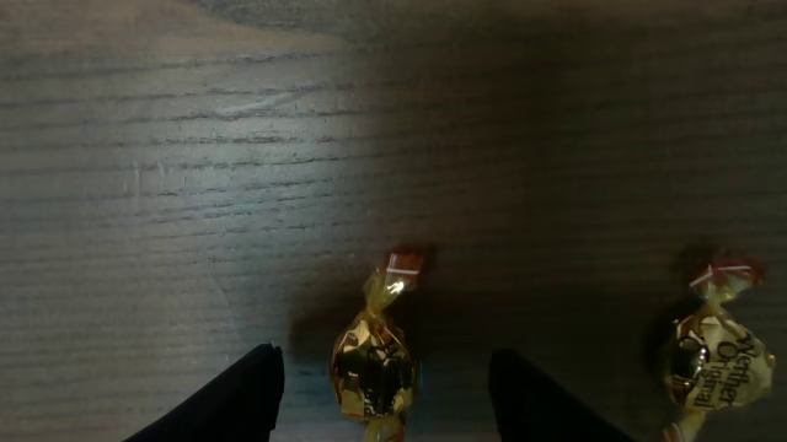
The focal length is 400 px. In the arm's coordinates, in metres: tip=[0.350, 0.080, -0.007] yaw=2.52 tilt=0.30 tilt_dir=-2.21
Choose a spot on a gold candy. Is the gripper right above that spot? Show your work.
Gold candy: at (371, 361)
Going straight down, the gripper lands at: (392, 339)
Error right in the image ~ -0.004 m
Error up in the image ~ 0.004 m
Image right, in the arm's axes = (cos(yaw), sin(yaw)) = (cos(2.52), sin(2.52)) = (-0.813, 0.582)
Image up, in the arm's axes = (-sin(yaw), cos(yaw)) = (-0.582, -0.813)
Move = error right * image right + error up * image up = -0.004 * (-0.813, 0.582) + 0.004 * (-0.582, -0.813) = (0.001, -0.006) m
Target = tip + move = (0.350, 0.080) + (0.001, -0.006) = (0.351, 0.074) m
Length of the move = sqrt(0.001**2 + (-0.006)**2) = 0.006 m
Lined up (within 0.02 m)? 0.006 < 0.02, so yes
